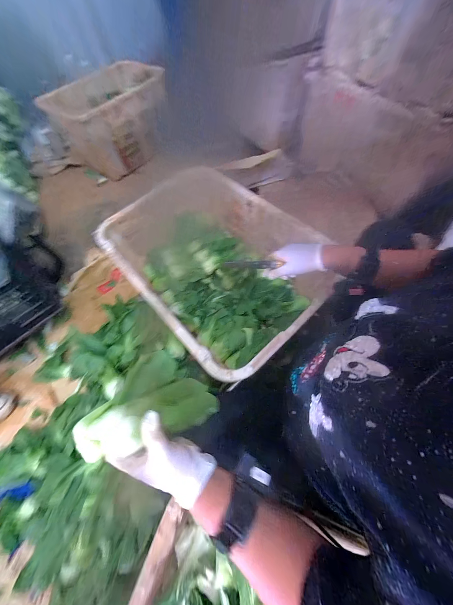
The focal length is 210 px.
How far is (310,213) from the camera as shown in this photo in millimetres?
1003

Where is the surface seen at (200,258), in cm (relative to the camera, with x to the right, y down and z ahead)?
(-10.6, -17.8, 83.2)

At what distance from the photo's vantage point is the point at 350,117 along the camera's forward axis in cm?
71.0

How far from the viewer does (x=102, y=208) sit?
1.514 m

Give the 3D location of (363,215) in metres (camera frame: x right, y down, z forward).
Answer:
(0.600, -0.381, 0.907)

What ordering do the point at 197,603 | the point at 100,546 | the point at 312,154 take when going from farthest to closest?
the point at 312,154, the point at 100,546, the point at 197,603

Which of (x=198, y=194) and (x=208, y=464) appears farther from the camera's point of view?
(x=198, y=194)

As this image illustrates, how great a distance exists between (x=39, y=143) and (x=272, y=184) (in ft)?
5.147

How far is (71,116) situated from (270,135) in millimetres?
1055

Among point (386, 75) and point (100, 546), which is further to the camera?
point (386, 75)

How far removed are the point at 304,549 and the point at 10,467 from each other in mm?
887

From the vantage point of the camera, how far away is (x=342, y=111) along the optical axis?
708mm

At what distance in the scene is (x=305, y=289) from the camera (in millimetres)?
747

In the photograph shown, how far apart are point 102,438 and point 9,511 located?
762 millimetres

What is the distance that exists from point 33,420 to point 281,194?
1.413 meters

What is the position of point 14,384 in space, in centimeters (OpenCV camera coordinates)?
(-83.1, 32.1, 81.2)

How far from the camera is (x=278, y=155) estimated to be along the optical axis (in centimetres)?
91.9

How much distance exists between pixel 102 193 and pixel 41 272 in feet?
2.642

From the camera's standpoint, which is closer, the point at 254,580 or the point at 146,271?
the point at 254,580

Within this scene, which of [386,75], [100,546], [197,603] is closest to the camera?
[197,603]

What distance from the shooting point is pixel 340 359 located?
24.9cm

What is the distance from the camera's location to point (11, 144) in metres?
1.280

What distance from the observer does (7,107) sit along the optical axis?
1.250 metres
